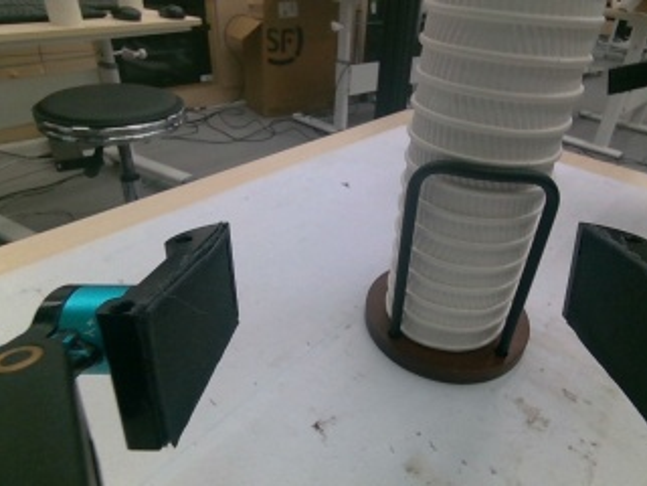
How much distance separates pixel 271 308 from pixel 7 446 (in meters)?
0.251

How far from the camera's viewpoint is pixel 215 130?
2.393 metres

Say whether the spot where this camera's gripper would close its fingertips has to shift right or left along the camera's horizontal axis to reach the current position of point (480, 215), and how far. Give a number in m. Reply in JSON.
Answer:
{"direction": "right", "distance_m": 0.055}

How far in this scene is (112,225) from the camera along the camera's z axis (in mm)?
398

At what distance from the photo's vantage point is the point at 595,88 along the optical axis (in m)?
3.411

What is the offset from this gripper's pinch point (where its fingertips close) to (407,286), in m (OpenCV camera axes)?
(0.027, 0.018, 0.132)

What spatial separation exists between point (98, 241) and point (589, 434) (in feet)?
1.189

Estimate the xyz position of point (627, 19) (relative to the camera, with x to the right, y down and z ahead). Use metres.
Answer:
(1.488, -1.096, 2.005)

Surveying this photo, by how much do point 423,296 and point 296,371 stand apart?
8.4 cm

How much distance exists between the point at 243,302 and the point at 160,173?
1615 millimetres

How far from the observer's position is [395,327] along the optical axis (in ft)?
0.843

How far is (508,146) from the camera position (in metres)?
0.184

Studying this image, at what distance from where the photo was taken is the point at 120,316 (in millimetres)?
67

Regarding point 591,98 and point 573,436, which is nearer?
point 573,436

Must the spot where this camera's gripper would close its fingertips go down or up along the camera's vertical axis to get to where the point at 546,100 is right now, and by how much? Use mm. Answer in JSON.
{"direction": "up", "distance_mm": 65}

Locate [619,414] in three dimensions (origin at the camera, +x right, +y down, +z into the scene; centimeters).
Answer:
(16.4, 9.5, 22.8)

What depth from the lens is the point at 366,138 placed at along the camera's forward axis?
0.628 metres

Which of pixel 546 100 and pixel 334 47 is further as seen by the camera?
pixel 334 47

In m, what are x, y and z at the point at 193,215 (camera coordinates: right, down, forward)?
(-0.115, -0.024, 0.401)

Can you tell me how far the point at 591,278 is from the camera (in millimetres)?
93

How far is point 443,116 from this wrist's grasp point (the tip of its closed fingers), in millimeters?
106

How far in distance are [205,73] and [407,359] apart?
2.755 metres

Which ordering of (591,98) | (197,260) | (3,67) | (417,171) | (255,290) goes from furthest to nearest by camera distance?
(591,98) → (3,67) → (255,290) → (417,171) → (197,260)

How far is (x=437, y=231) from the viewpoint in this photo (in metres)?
0.216

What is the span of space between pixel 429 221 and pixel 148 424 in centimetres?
17.1

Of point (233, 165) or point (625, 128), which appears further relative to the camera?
point (625, 128)

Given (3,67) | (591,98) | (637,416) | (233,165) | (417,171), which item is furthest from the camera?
(591,98)
